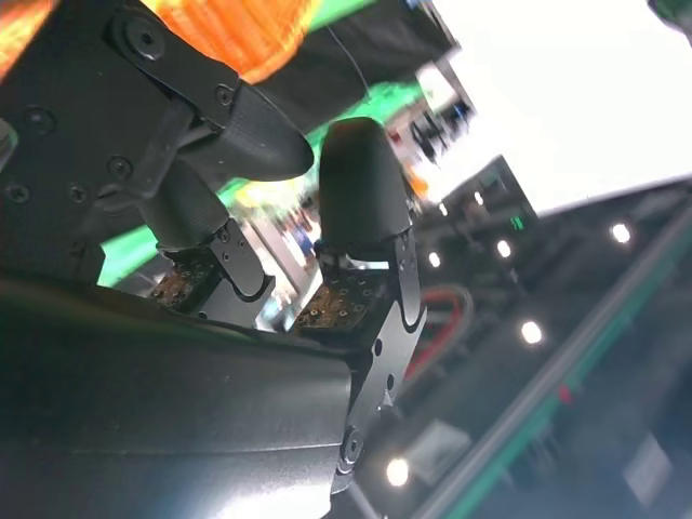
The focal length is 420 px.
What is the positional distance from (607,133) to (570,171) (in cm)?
30.3

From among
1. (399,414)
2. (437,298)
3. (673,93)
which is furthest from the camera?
(437,298)

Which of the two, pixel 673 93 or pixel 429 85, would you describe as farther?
pixel 673 93

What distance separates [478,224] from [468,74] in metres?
3.355

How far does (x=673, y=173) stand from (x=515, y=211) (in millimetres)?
3492

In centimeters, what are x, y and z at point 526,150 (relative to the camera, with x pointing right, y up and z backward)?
(95.2, 58.7, -227.9)

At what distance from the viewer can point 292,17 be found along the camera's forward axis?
412 millimetres

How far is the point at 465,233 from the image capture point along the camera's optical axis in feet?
17.830

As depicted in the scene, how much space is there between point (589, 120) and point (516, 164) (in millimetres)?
505

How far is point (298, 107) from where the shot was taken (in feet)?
2.980

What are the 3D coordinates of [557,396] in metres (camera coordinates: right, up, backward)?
(1.354, -0.906, -2.740)

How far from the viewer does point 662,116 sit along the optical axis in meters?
1.707

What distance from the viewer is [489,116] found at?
7.575 feet

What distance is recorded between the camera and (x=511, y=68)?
2.027 meters

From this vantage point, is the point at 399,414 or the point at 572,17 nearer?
the point at 572,17

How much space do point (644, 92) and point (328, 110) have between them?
148.8cm

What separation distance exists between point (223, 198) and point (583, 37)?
1642mm

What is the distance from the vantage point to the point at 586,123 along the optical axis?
6.369ft

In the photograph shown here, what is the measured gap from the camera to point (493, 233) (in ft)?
17.552

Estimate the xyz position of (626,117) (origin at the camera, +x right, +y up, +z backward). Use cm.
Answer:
(119.4, 61.3, -180.3)

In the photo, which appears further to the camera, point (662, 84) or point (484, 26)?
point (484, 26)

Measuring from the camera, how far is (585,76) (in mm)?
1797

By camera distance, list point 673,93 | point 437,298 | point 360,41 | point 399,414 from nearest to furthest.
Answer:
point 360,41, point 673,93, point 399,414, point 437,298
